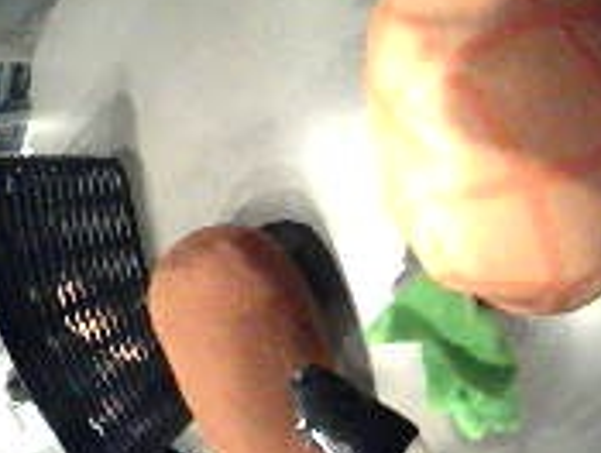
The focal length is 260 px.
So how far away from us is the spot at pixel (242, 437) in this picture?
0.081 m
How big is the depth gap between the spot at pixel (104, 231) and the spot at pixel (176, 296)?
0.098 m
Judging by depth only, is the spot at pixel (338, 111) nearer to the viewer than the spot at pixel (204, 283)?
nope
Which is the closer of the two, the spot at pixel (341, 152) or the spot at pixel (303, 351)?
the spot at pixel (303, 351)
